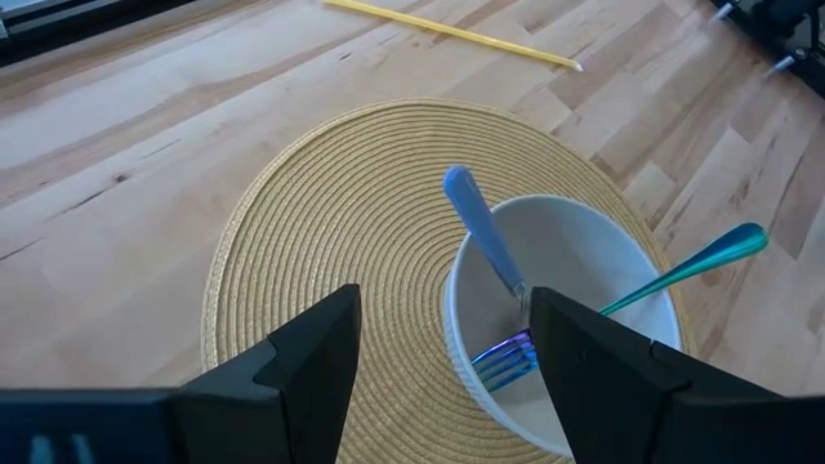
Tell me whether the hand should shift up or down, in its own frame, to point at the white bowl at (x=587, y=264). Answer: down
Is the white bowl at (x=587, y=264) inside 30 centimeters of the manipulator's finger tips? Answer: yes
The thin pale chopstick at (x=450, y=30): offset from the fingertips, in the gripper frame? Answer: 2.7 centimeters right, 11.3 centimeters up, 41.4 centimeters forward
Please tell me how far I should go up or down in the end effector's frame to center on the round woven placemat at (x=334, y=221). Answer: 4.6 centimeters down
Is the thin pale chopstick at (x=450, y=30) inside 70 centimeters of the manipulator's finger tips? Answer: yes
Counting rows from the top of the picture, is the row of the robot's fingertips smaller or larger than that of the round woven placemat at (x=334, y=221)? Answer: larger
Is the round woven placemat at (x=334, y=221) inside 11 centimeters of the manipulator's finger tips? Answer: no
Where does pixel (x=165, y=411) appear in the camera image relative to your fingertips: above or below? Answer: below
